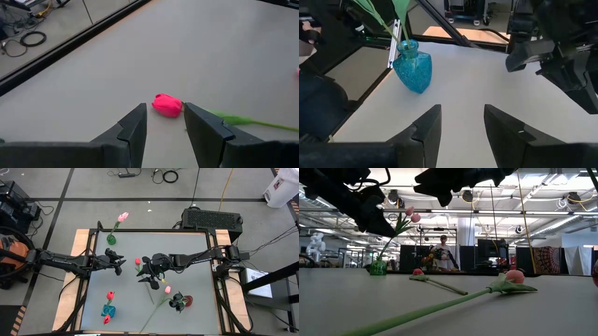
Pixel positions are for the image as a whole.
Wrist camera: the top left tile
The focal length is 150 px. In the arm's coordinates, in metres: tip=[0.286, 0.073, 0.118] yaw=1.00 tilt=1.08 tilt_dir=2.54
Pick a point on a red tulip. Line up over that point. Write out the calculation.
Red tulip: pixel (166, 105)
Spot straight below the gripper: (153, 160)
Error right in the image ≈ 0.019 m
Error up in the image ≈ 0.072 m
Image right, in the arm's axes = (cos(yaw), sin(yaw)) = (cos(1.00), sin(1.00)) = (0.540, 0.841)
Image up, in the arm's axes = (-sin(yaw), cos(yaw)) = (-0.841, 0.540)
Move = error right · image right + error up · image up = 0.019 · (0.540, 0.841) + 0.072 · (-0.841, 0.540) = (-0.050, 0.055) m
New position = tip + move = (0.286, 0.073) + (-0.050, 0.055) = (0.236, 0.128) m
Length of the move = √((-0.050)² + 0.055²) = 0.074 m
Lined up before moving (within 0.02 m)? 0.074 ≥ 0.02, so no
